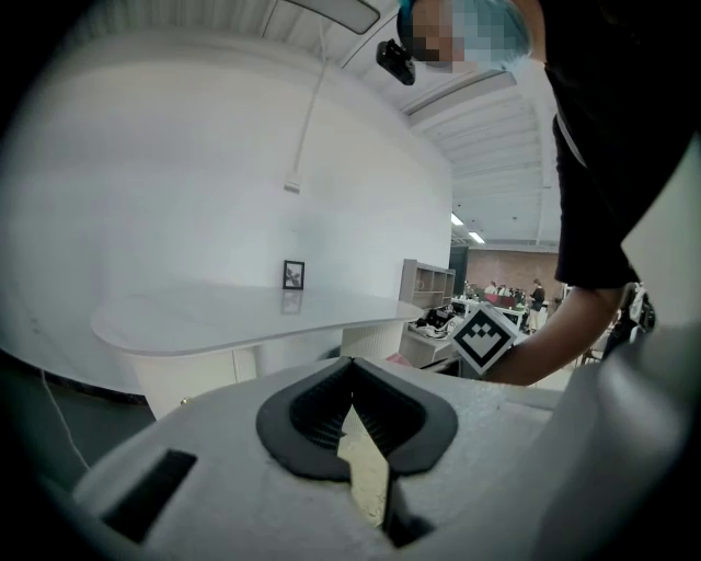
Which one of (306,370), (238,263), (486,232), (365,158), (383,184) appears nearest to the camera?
(306,370)

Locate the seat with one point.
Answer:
(368, 471)

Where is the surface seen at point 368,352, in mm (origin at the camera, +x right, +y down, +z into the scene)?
(79, 316, 655)

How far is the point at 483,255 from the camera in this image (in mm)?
4655

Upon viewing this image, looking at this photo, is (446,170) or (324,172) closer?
(324,172)

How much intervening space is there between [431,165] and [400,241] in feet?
3.674

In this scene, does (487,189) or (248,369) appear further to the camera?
(487,189)

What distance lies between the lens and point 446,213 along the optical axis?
182.6cm

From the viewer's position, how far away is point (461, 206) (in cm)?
311.5

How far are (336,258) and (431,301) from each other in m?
1.133

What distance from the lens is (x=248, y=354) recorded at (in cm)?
41.3

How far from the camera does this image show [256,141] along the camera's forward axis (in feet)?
2.162

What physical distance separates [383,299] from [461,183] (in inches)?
112.06

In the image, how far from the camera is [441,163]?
172.4 centimetres

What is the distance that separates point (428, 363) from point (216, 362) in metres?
1.308

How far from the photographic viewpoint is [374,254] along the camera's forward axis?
46.68 inches

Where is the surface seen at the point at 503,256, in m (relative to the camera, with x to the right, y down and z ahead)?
(4.962, -0.658, 4.181)

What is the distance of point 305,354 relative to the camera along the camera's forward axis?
3.152 ft
